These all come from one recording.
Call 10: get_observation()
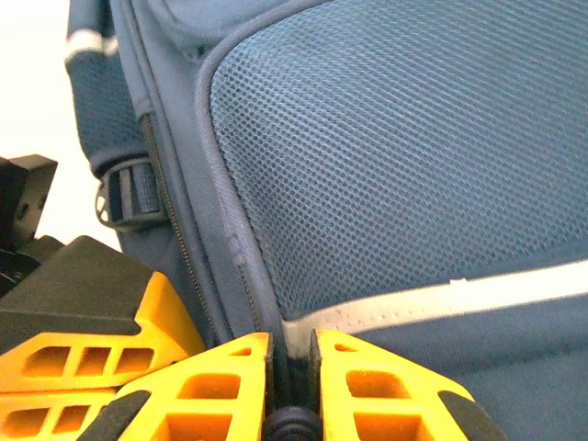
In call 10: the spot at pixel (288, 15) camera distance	13.1 centimetres
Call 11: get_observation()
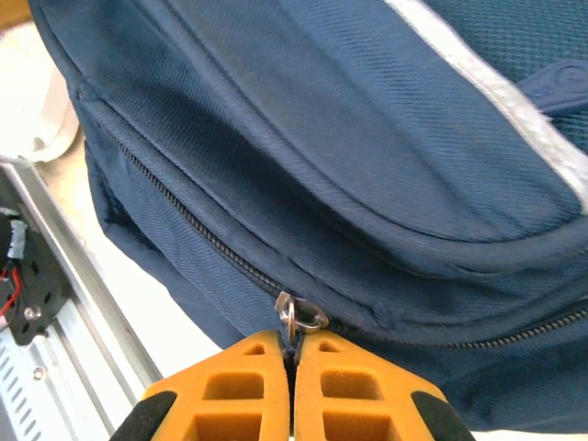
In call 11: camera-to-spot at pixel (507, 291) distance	9.1 centimetres
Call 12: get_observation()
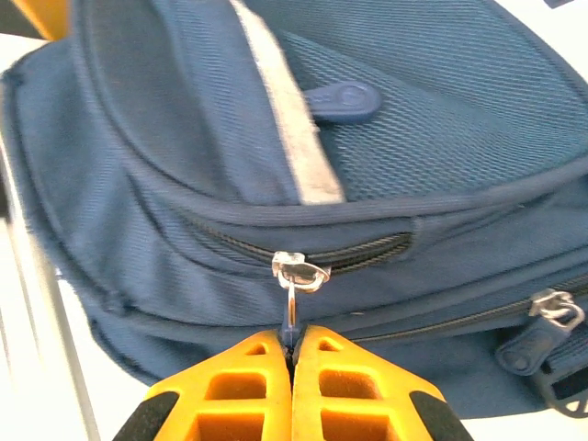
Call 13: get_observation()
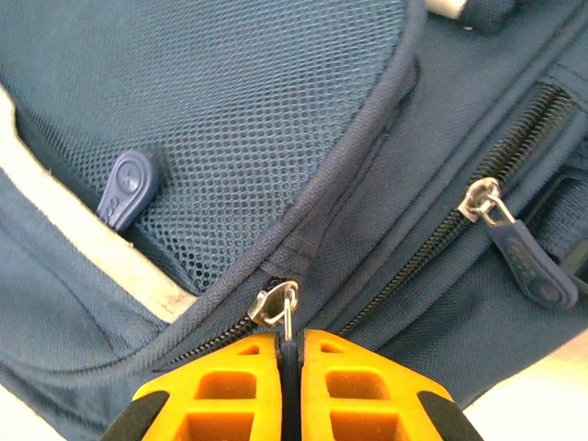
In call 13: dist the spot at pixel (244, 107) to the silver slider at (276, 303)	4.9 centimetres
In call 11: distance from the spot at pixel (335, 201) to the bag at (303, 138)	1.9 centimetres
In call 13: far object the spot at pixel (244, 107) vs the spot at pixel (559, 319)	The spot at pixel (559, 319)
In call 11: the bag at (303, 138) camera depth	9.6 centimetres
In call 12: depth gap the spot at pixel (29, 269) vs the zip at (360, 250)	21.6 centimetres
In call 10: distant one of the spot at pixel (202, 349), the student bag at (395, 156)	The spot at pixel (202, 349)
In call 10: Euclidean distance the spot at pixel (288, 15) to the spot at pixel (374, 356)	11.9 centimetres
